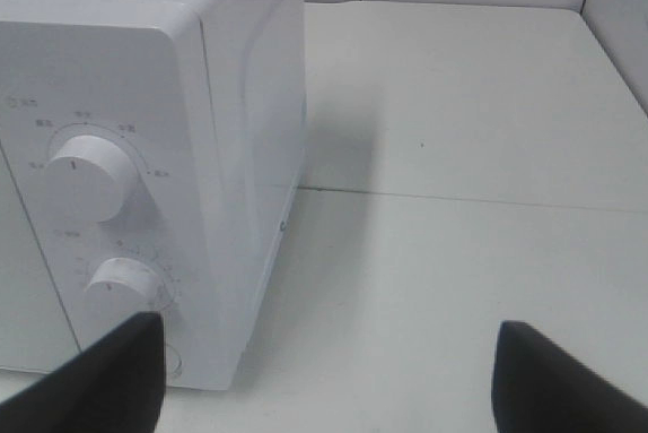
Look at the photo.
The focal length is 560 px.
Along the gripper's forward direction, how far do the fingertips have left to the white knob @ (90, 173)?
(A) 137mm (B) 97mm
(A)
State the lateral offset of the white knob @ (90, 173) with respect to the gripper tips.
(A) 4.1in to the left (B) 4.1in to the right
(A)
